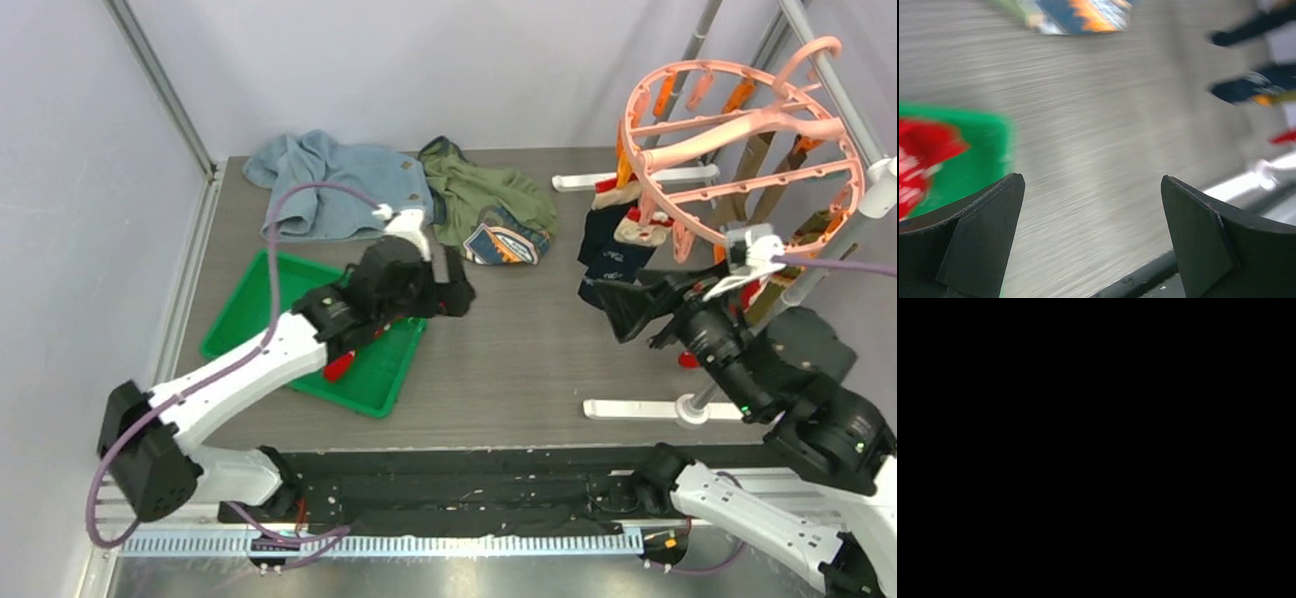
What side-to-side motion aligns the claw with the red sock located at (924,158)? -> 17.2 cm to the left
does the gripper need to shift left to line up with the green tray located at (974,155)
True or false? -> True
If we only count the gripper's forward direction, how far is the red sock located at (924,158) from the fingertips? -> 7.0 cm
